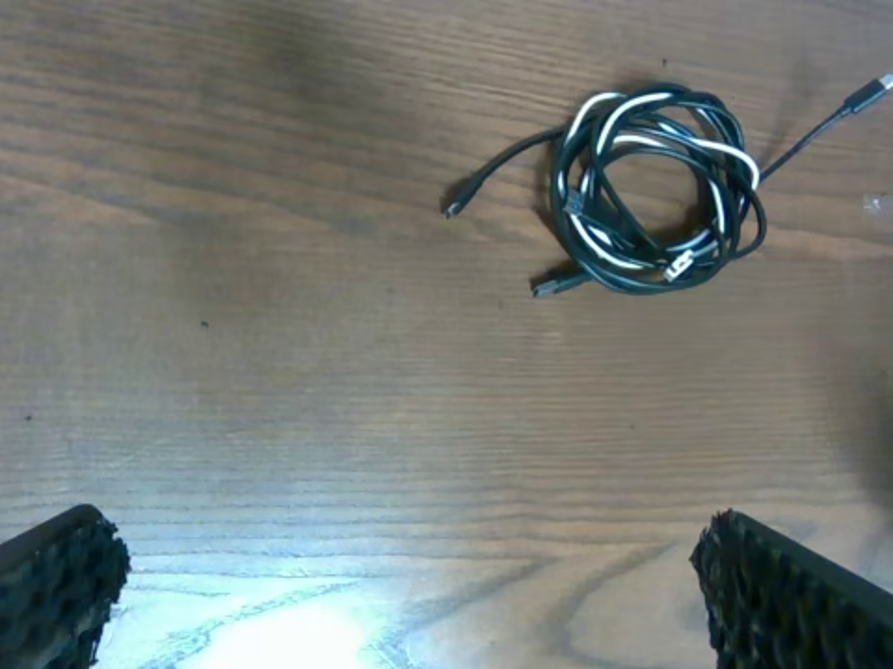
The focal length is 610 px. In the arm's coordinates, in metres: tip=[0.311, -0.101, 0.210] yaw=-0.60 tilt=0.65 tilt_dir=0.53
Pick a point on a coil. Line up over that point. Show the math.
Coil: at (581, 186)
Going straight down, the gripper lands at: (277, 454)
Offset right in the image ≈ 0.159 m
Offset up in the image ≈ 0.148 m
Image right, in the arm's axes = (cos(yaw), sin(yaw)) = (cos(-0.60), sin(-0.60)) = (0.825, -0.565)
Image up, in the arm's axes = (-sin(yaw), cos(yaw)) = (0.565, 0.825)
Move = offset right × image right + offset up × image up = 0.159 × (0.825, -0.565) + 0.148 × (0.565, 0.825) = (0.215, 0.032) m
New position = tip + move = (0.311, -0.101) + (0.215, 0.032) = (0.526, -0.069) m
Length of the move = √(0.215² + 0.032²) = 0.217 m
Lined up already (within 0.02 m)? 0.217 ≥ 0.02, so no
